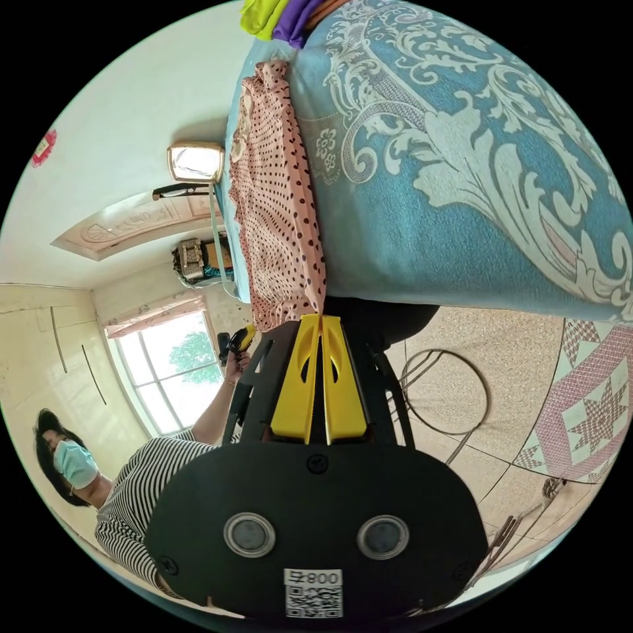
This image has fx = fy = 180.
viewer distance to the spot at pixel (446, 277) (inches)	4.4
farther target (the spot at pixel (192, 273), the spot at pixel (408, 239))	spot at pixel (192, 273)
deeper object, the spot at pixel (208, 276) vs the spot at pixel (391, 317)	spot at pixel (208, 276)
camera range gap the spot at pixel (184, 335) over the spot at pixel (432, 275) (inches)	123.7
direct distance the spot at pixel (446, 277)–the spot at pixel (208, 276) (inches)	124.3
spatial distance the spot at pixel (391, 317) to the spot at pixel (432, 275) (inches)	7.5
